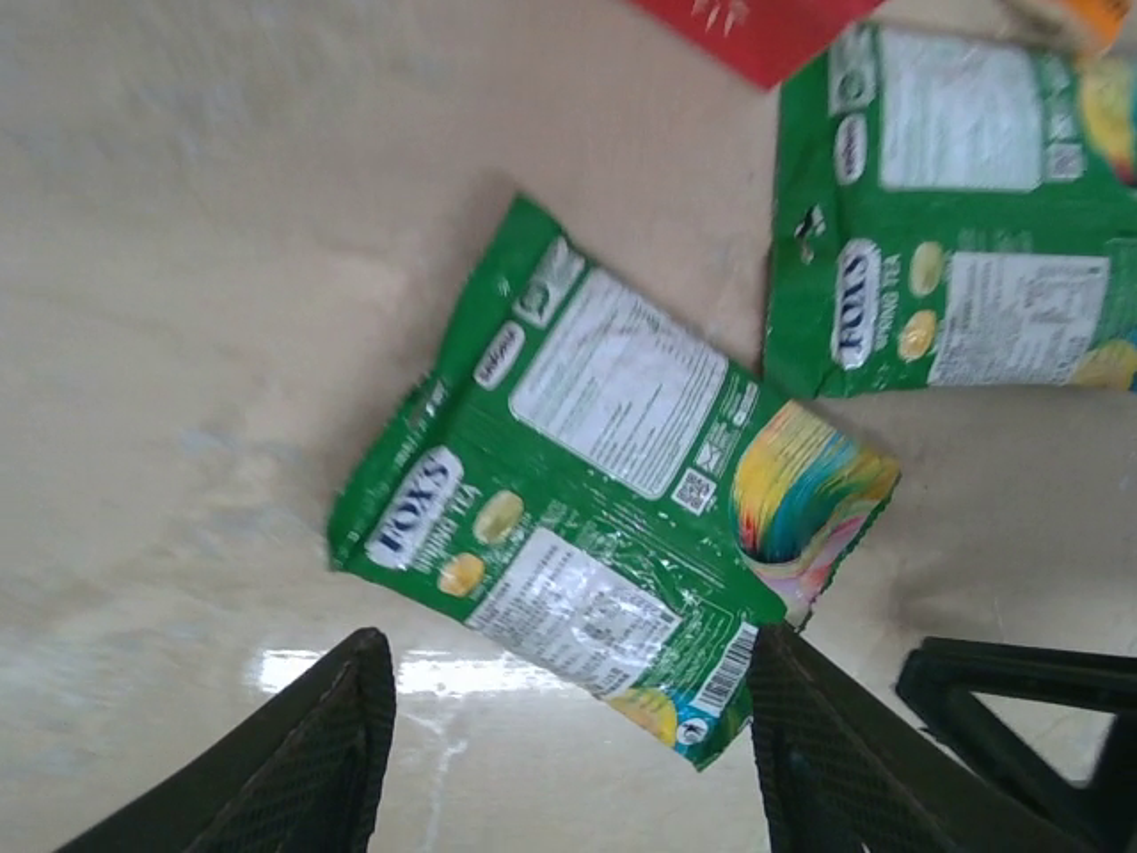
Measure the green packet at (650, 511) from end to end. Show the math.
Physical span ≈ 15.9 cm
Opposite edges: (425, 378), (810, 606)
Span in the image = √((810 - 425)² + (606 - 378)²) = 447 px
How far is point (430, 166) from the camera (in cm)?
23.4
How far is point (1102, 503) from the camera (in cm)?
29.3
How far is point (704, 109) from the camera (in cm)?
24.8
